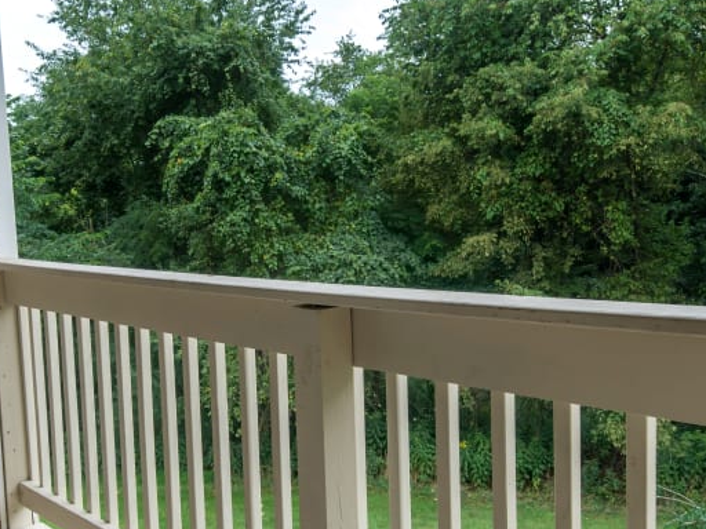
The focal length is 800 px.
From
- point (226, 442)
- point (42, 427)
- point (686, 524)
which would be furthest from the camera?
point (686, 524)

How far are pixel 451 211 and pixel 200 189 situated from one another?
10.3 feet

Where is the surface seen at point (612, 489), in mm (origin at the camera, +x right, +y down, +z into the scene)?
(2614, 2289, 8261)

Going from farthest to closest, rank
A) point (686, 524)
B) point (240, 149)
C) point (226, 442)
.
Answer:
point (240, 149), point (686, 524), point (226, 442)

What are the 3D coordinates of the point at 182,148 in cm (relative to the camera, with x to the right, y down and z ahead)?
(-206, -140, 958)

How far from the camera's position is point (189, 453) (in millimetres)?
1860

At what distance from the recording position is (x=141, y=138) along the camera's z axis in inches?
430

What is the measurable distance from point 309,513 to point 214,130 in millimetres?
8312

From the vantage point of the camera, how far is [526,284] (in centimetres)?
978

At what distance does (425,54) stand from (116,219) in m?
4.85

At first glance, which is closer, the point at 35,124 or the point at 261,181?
the point at 261,181

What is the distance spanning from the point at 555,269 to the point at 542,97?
2.03 m

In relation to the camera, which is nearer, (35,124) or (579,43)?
(579,43)

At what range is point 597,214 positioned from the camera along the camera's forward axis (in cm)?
969

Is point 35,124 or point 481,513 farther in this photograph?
point 35,124

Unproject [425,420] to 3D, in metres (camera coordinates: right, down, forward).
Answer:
(0.82, 1.80, 9.24)

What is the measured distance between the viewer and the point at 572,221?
9.68 metres

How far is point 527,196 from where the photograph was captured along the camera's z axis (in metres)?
9.58

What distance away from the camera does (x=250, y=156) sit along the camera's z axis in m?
9.43

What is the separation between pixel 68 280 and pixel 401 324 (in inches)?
54.1

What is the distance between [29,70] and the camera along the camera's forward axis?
1241cm

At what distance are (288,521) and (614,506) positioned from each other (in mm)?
7117

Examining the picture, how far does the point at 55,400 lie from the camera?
2.78m
